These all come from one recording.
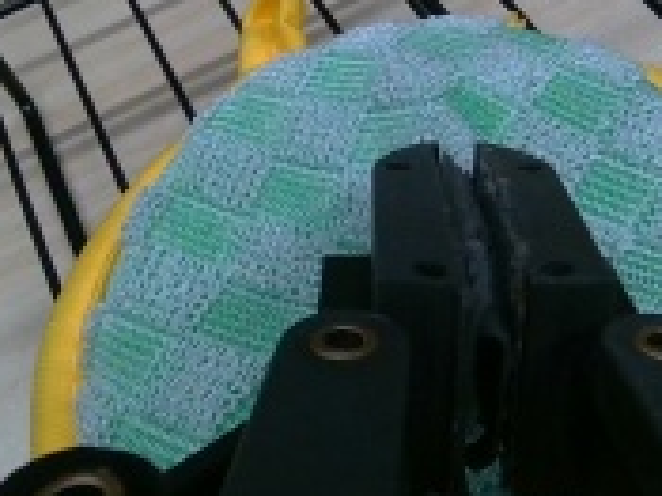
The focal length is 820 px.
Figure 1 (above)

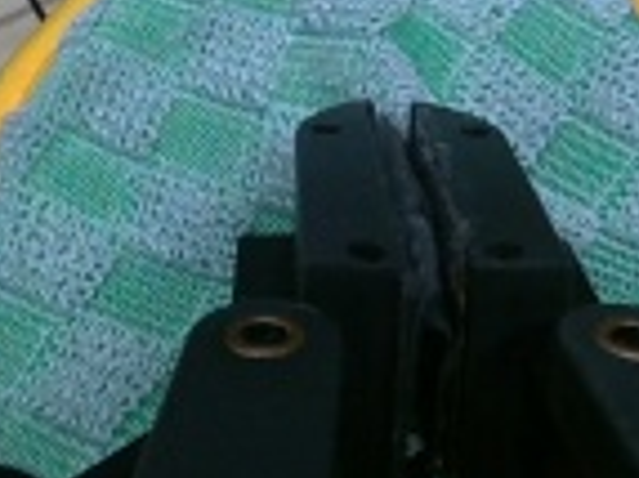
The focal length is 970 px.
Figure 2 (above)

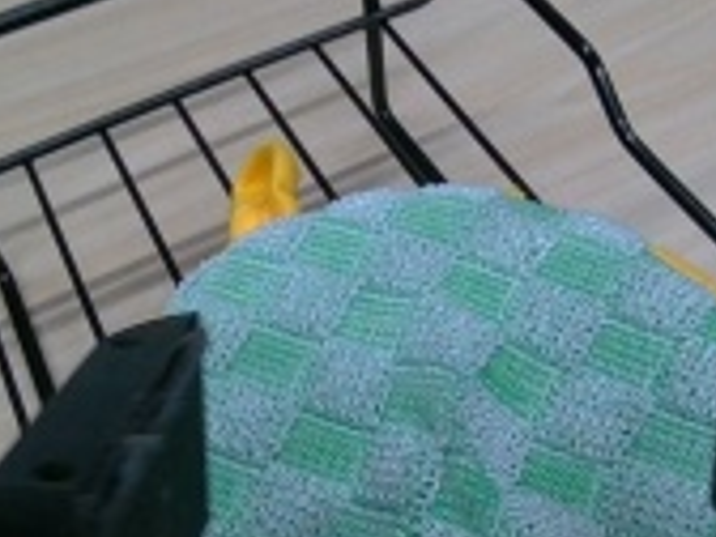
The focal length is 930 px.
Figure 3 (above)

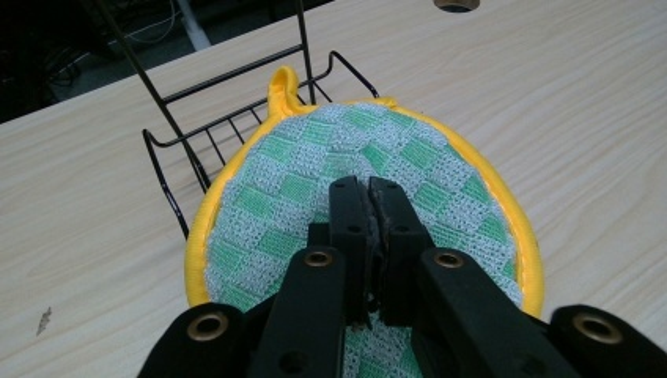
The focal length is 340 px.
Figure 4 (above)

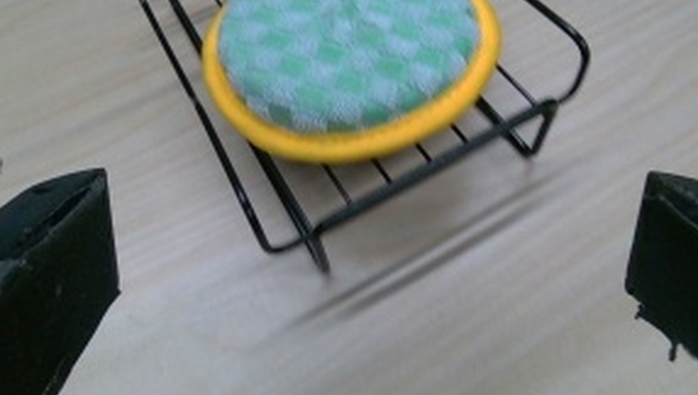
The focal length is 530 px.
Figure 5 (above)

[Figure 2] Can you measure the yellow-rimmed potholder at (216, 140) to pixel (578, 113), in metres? 0.048
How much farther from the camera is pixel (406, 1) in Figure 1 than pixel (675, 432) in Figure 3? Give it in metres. 0.093
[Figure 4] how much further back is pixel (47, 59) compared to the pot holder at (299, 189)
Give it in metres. 1.352
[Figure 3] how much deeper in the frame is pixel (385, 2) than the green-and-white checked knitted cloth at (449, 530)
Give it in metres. 0.169
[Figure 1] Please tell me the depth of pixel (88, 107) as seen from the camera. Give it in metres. 0.192
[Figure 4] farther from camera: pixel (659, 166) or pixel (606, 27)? pixel (606, 27)
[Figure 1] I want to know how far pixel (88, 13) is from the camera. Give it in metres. 0.230
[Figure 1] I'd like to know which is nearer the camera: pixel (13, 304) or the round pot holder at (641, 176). round pot holder at (641, 176)
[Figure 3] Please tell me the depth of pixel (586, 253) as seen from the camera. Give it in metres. 0.137
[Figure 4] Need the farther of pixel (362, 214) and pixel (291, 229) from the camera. pixel (291, 229)
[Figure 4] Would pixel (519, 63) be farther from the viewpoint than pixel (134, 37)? no
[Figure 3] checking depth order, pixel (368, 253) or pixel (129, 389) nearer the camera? pixel (129, 389)
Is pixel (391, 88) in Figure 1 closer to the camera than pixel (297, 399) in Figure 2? no
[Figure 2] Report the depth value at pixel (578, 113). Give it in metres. 0.128
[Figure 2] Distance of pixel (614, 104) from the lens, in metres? 0.127
